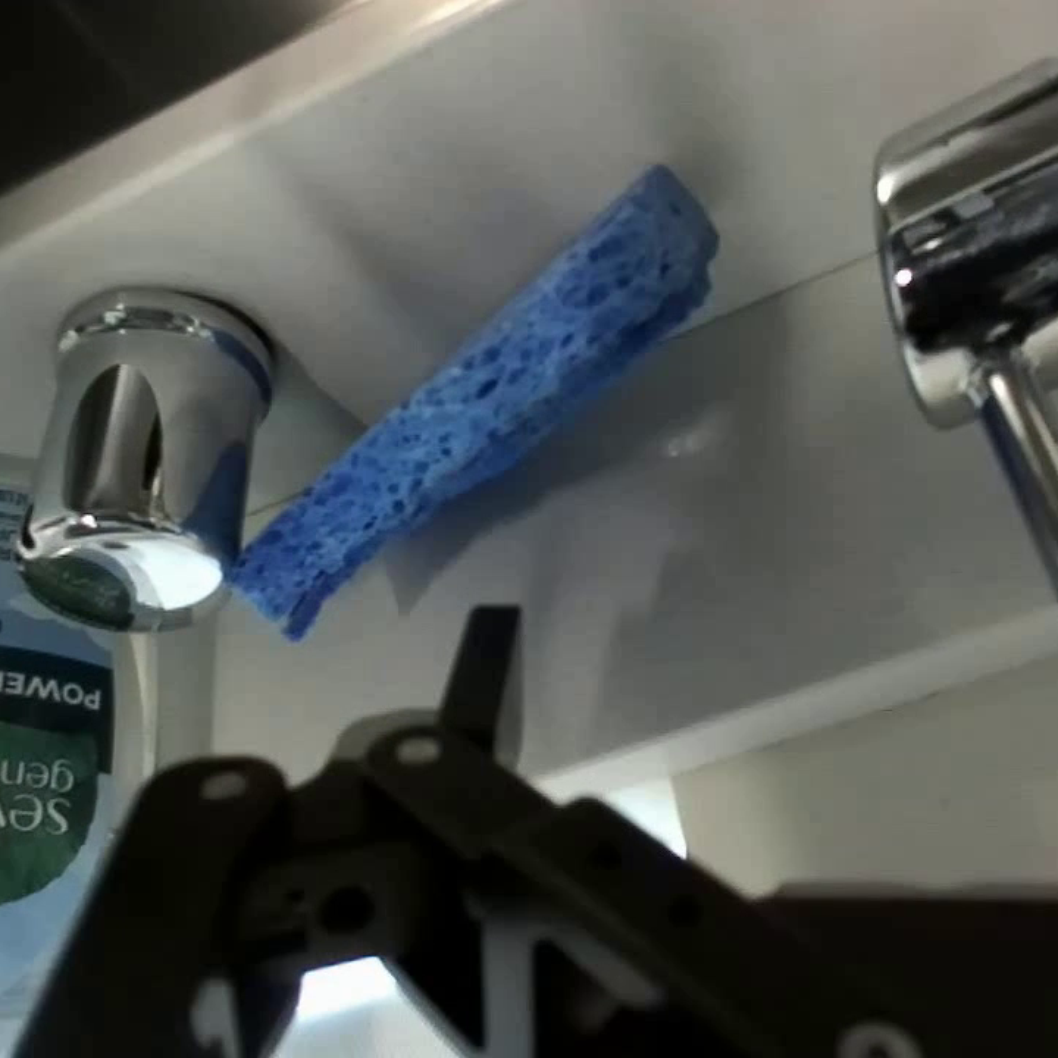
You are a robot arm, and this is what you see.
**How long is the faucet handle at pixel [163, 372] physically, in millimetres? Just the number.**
72

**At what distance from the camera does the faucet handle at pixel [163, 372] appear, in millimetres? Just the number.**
226

